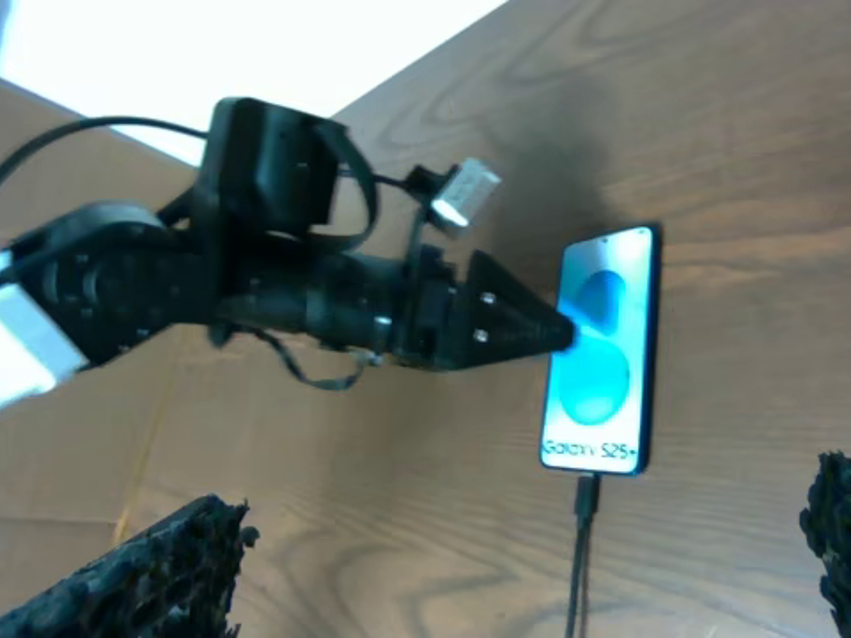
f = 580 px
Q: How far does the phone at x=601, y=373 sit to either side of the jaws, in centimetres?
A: 6.2 right
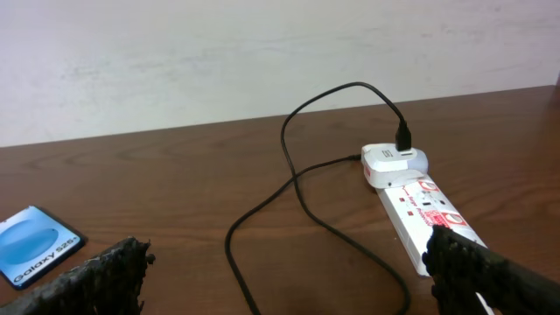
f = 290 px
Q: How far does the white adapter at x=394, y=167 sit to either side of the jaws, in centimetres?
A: 13.0 right
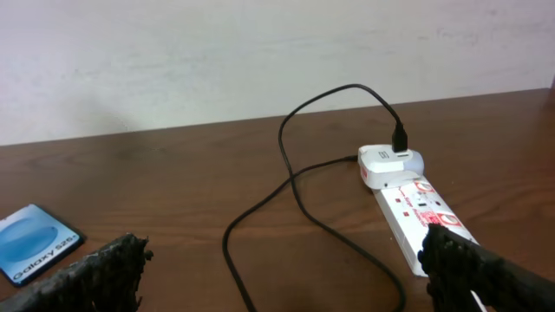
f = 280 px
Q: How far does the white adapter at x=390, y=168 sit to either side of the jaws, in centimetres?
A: 13.0 right
